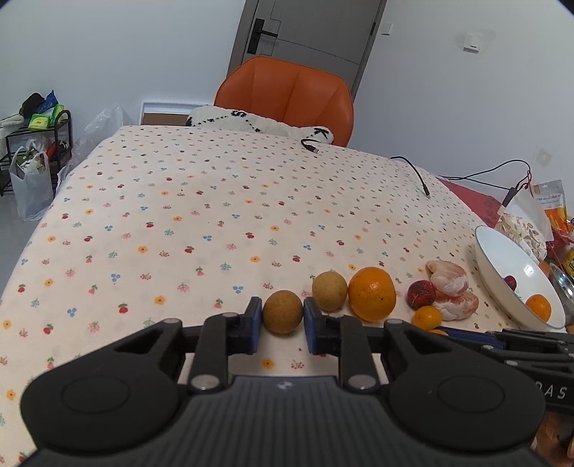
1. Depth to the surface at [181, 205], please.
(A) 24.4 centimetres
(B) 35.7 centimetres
(A) 24.4 centimetres
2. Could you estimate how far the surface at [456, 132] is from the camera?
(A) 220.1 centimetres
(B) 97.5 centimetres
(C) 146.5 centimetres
(B) 97.5 centimetres
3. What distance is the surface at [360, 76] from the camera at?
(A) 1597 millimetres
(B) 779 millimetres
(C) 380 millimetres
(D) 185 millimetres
(A) 1597 millimetres
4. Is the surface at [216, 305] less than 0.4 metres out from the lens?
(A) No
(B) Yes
(B) Yes
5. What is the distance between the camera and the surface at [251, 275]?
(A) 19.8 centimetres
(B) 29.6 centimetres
(A) 19.8 centimetres
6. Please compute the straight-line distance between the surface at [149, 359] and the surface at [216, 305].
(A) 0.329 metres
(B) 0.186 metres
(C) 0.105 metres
(C) 0.105 metres
